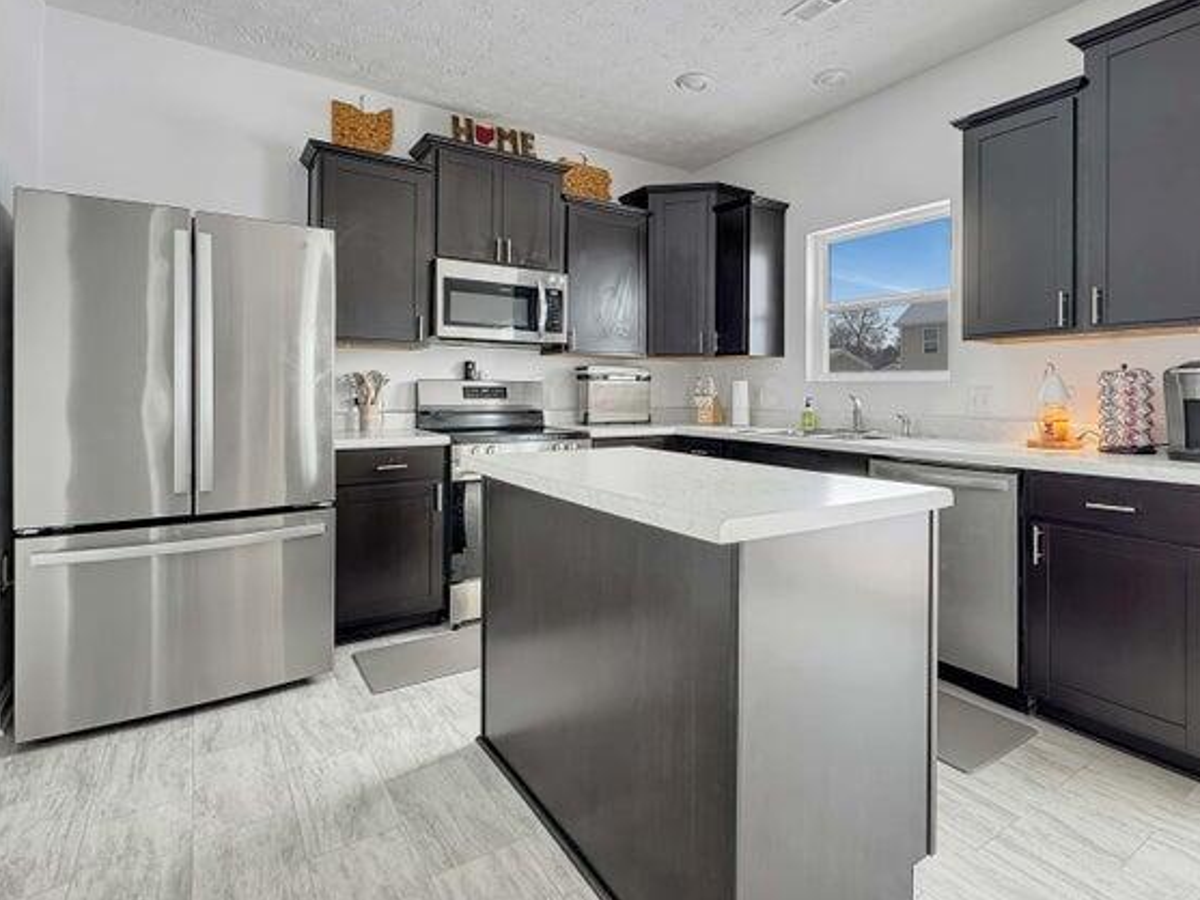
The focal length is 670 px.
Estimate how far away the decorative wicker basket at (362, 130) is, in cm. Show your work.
Edges: (329, 126), (394, 126)
Real span ≈ 34.9 cm
Span in the image = 394 - 329 = 65 px
Distance = focal length · real span / span in the image = 670 · 34.9 / 65 = 359.7 cm
